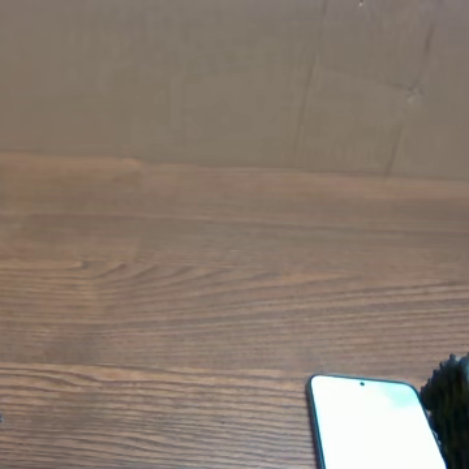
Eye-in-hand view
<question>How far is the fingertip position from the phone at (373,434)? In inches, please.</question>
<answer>8.6 inches</answer>
